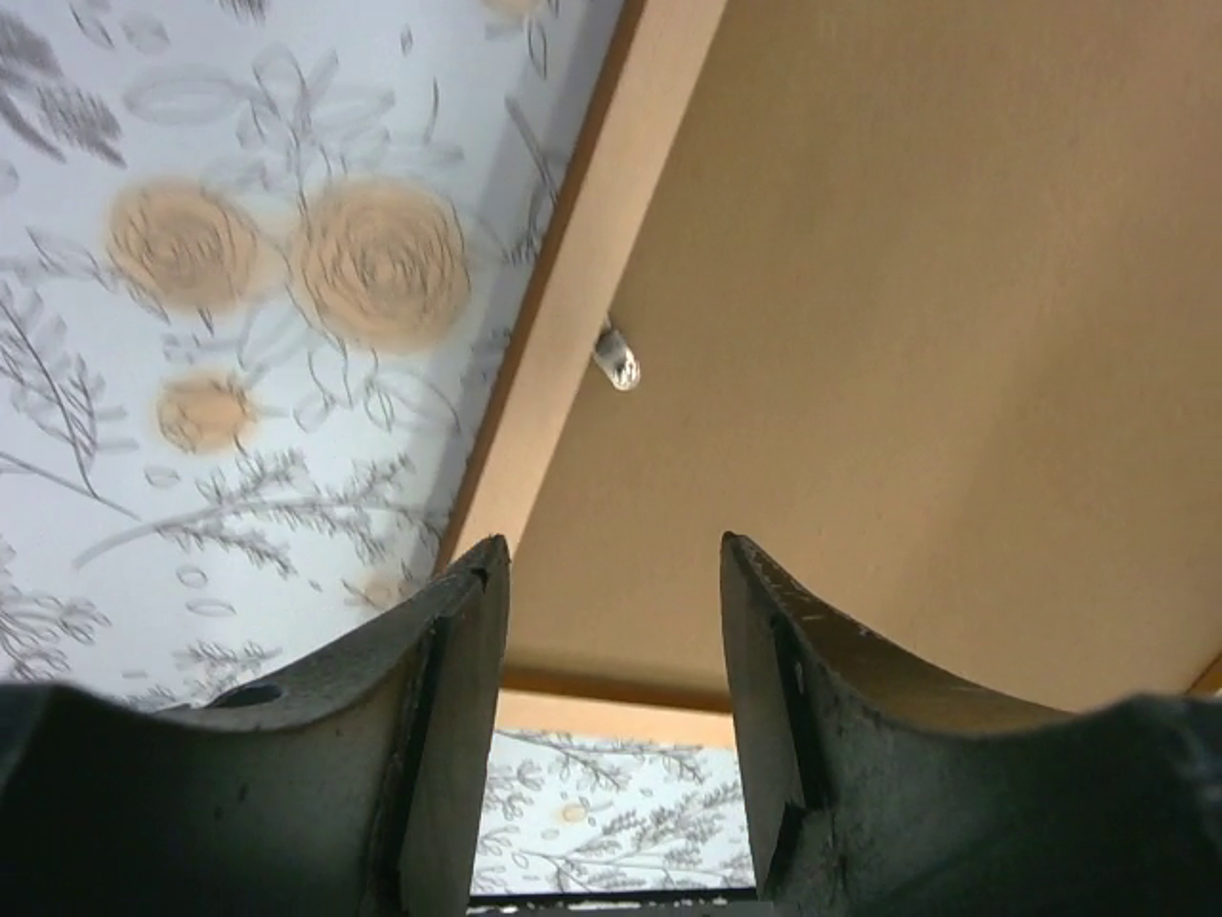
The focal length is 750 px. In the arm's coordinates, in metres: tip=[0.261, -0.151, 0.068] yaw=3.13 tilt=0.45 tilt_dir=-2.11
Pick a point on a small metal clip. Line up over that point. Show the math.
Small metal clip: pixel (617, 362)
Where the gripper would land: (562, 436)
Error right in the picture ≈ 0.015 m
Error up in the picture ≈ 0.021 m
Picture right, in the arm's axes = (cos(yaw), sin(yaw)) = (cos(3.13), sin(3.13)) = (-1.000, 0.012)
Picture up, in the arm's axes = (-sin(yaw), cos(yaw)) = (-0.012, -1.000)
Move = error right * picture right + error up * picture up = 0.015 * (-1.000, 0.012) + 0.021 * (-0.012, -1.000) = (-0.015, -0.021) m
New position = tip + move = (0.261, -0.151) + (-0.015, -0.021) = (0.246, -0.172) m
Length of the move = sqrt((-0.015)^2 + (-0.021)^2) = 0.026 m
Lined up before the move (within 0.02 m)? 0.026 >= 0.02, so no
